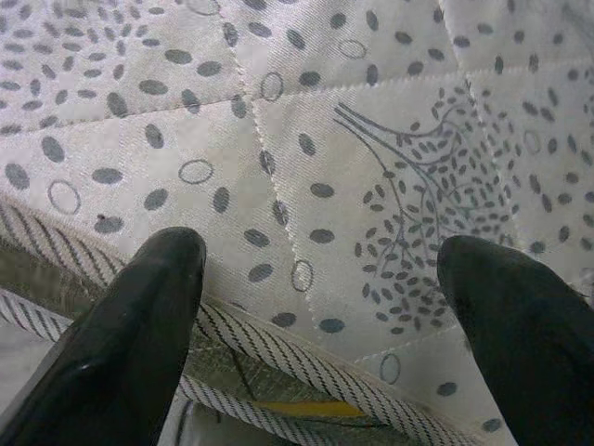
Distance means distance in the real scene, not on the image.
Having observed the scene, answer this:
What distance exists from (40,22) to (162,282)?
0.111m

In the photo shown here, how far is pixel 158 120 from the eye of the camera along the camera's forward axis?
5.09 inches

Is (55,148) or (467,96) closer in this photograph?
(55,148)

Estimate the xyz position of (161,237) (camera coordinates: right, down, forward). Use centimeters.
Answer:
(-3.4, 0.4, 9.2)

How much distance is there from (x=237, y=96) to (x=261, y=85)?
0.010 meters

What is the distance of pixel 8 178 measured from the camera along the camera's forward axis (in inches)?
4.54

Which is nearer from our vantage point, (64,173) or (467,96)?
(64,173)

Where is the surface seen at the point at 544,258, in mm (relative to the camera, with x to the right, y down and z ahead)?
(111, 16, 171)

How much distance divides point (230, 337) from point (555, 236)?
15.3 centimetres

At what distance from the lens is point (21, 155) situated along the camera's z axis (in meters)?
0.117

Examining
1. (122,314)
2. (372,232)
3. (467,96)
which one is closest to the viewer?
(122,314)

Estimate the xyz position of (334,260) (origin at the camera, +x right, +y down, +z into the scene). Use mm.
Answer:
(13, 14, 141)

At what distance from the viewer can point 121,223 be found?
122mm

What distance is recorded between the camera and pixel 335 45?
0.152 meters

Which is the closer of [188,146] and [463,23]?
[188,146]

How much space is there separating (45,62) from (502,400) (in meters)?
0.160

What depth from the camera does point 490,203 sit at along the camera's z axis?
0.165 meters

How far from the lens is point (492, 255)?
82 mm

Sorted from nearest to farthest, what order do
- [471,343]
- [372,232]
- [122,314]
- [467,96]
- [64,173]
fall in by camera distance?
[122,314], [471,343], [64,173], [372,232], [467,96]

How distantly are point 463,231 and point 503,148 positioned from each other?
47mm

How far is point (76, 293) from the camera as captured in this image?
12.4cm

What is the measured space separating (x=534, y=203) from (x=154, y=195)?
164mm

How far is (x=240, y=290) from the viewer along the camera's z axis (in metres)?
0.130
